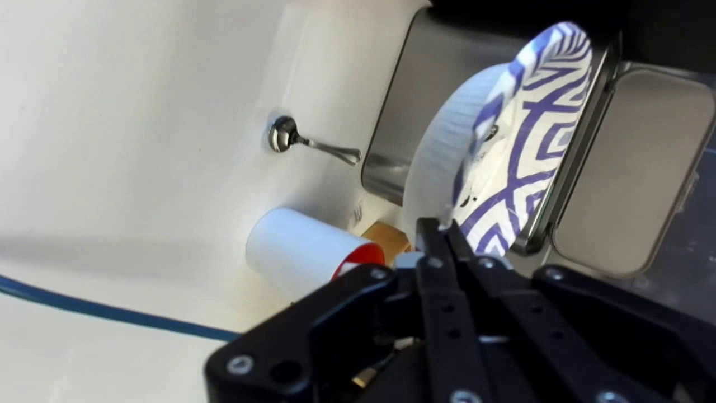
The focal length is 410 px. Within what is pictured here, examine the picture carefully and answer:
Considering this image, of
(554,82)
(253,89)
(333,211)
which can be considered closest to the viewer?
(554,82)

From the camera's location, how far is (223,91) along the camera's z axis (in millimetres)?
316

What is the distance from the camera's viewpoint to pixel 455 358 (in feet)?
0.26

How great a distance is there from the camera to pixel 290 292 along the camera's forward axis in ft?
1.20

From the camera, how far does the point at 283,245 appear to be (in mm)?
369

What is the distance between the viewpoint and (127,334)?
1.078 feet

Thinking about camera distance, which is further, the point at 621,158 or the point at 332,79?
the point at 621,158

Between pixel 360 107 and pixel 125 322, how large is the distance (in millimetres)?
304

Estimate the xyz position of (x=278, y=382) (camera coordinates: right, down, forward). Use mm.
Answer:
(-17, 38, 87)

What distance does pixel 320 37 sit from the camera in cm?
37.5

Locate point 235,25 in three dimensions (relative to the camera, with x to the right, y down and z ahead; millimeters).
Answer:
(-92, -131, 305)

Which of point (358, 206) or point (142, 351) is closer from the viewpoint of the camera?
point (142, 351)

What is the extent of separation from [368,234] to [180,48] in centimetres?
35.1

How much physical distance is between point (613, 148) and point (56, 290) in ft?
2.87

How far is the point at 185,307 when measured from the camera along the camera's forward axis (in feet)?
1.19

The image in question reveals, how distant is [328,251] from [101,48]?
211 mm

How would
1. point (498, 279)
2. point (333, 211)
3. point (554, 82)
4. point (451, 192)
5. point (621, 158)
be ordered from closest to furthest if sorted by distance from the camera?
point (498, 279) < point (451, 192) < point (554, 82) < point (333, 211) < point (621, 158)

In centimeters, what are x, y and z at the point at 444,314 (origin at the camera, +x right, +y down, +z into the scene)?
(2.0, 2.6, 9.5)

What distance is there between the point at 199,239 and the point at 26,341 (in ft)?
0.42

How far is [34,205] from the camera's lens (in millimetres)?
246

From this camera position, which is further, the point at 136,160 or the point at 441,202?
the point at 136,160

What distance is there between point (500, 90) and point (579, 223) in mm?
781

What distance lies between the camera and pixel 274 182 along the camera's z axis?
0.40m
